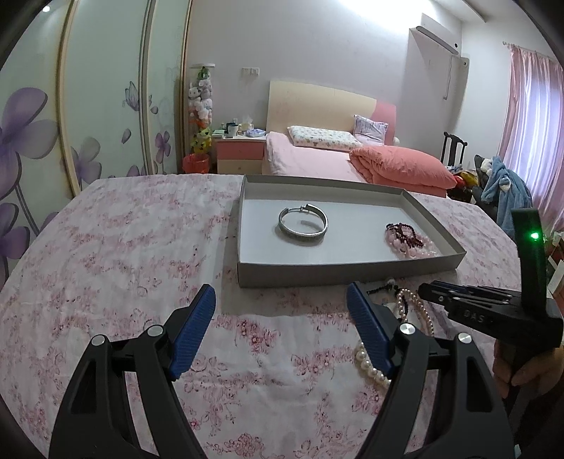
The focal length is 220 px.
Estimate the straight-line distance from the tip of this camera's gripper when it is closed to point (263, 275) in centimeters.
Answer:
7.4

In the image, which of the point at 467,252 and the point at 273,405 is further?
the point at 467,252

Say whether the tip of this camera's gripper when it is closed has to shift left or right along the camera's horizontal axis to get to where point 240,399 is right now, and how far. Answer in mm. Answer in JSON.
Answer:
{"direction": "left", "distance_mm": 30}

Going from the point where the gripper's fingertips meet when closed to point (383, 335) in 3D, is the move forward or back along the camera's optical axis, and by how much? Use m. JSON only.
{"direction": "back", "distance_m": 0.060}

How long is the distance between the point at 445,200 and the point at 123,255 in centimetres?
75.6

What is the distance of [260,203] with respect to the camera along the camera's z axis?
35.1cm

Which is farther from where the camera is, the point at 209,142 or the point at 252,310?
the point at 209,142

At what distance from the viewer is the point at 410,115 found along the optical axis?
6.991 feet

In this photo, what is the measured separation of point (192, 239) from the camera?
26.3 centimetres

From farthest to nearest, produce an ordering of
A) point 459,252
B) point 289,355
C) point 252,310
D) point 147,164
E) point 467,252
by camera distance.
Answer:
point 147,164 > point 467,252 > point 459,252 > point 252,310 > point 289,355

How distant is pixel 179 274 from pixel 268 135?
199.7cm

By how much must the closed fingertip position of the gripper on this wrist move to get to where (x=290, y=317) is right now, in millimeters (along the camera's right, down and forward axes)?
(9, 47, 59)

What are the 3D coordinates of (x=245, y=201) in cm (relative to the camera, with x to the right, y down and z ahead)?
(-5.9, -4.6, 35.0)

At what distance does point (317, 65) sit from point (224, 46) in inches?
38.47

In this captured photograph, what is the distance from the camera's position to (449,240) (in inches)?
11.05

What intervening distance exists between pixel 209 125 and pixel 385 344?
2248mm

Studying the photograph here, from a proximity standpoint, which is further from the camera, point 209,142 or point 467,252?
point 209,142

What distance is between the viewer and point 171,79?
139.7cm

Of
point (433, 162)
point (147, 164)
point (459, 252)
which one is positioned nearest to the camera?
point (459, 252)

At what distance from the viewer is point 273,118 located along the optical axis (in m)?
1.998

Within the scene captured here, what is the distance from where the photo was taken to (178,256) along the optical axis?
0.236 meters

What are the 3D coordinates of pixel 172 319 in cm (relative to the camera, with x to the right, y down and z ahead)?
(-4.6, 3.8, 7.9)

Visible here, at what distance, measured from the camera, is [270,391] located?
131mm

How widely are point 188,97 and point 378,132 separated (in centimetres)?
200.2

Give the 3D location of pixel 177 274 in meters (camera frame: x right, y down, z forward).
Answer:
(-0.112, 0.048, 0.214)

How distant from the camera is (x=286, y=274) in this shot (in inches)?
8.06

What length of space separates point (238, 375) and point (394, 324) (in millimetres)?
126
